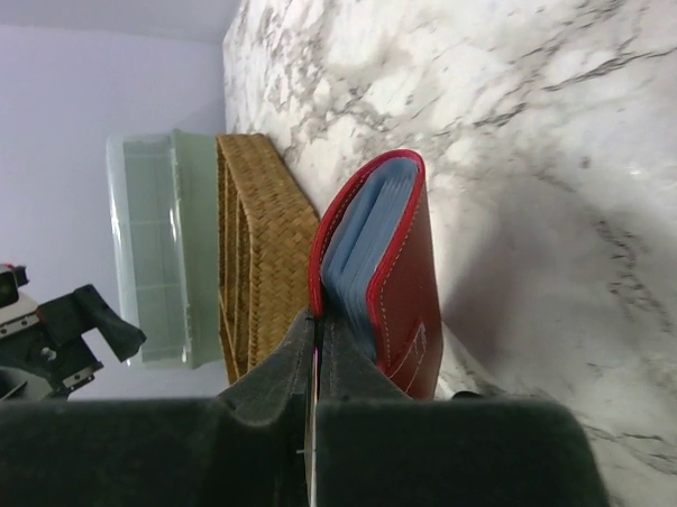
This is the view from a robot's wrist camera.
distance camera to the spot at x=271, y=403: 0.074 m
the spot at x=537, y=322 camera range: 0.172 m
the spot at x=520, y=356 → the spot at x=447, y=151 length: 0.103 m
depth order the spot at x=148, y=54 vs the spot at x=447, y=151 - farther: The spot at x=148, y=54
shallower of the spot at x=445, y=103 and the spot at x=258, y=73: The spot at x=445, y=103
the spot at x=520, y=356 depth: 0.182 m
